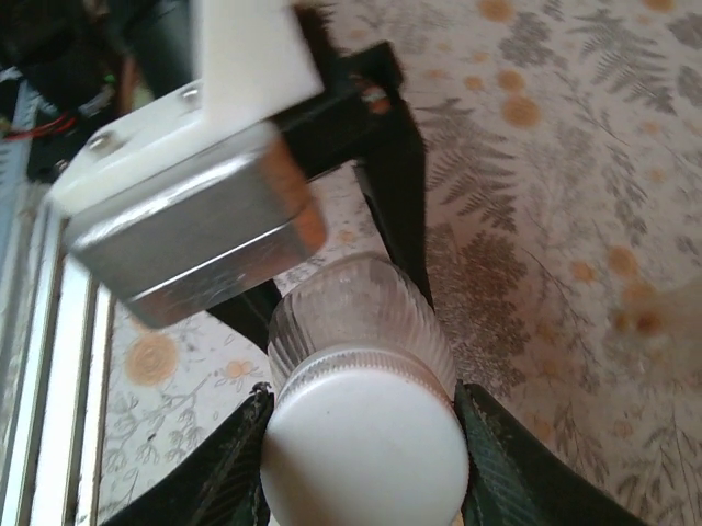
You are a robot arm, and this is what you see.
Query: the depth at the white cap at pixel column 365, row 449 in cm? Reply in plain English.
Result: 8.1 centimeters, roughly.
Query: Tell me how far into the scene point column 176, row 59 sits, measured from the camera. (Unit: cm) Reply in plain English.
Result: Approximately 12.7 centimeters.
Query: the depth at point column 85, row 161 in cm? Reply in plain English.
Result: The camera is 7.7 centimeters from point column 85, row 161.
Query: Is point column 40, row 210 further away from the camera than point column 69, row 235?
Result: Yes.
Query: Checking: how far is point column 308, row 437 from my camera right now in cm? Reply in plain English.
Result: It's roughly 8.1 centimeters from the lens.
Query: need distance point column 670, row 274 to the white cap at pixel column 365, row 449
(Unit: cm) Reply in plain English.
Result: roughly 40.1 centimeters
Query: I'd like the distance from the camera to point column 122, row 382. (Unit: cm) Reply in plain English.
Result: About 32.3 centimeters from the camera.
